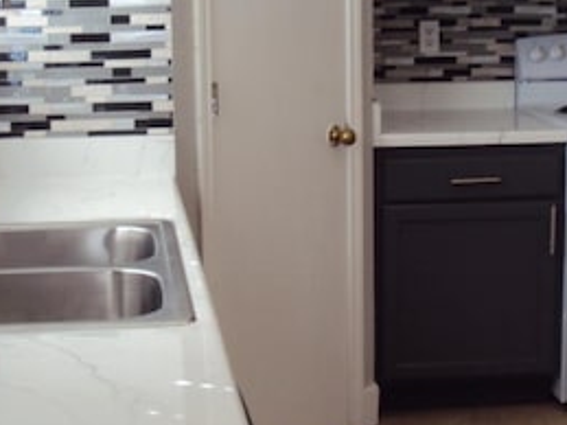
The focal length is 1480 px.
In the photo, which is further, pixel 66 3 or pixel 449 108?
pixel 449 108

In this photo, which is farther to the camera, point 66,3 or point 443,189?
point 443,189

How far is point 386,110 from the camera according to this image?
4785 mm

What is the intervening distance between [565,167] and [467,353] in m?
0.63

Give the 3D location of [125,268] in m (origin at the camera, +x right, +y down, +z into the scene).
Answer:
(-0.28, 0.10, 2.61)

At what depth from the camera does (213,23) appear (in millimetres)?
3725

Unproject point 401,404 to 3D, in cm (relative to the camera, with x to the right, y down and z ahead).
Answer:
(36, 59, 454)

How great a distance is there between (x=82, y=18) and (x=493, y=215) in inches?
57.6

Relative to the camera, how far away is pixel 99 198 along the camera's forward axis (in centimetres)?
331

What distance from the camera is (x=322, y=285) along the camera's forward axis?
13.6 feet

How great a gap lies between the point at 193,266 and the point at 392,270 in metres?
1.84

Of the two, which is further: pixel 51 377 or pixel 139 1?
pixel 139 1

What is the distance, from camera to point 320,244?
4.12 metres

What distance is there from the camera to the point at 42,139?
11.8 ft

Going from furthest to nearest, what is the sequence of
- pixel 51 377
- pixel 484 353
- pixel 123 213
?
pixel 484 353, pixel 123 213, pixel 51 377

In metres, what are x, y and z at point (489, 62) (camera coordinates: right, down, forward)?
(0.68, -0.50, 4.86)

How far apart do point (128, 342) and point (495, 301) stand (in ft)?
8.18

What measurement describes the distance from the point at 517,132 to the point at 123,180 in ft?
4.35

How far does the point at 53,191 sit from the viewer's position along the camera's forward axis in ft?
11.2

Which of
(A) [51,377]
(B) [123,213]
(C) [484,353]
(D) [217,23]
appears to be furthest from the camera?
(C) [484,353]

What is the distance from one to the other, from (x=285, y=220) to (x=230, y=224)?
21 cm

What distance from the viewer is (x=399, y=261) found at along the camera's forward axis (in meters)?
4.38

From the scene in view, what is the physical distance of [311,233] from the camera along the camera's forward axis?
4.09 metres
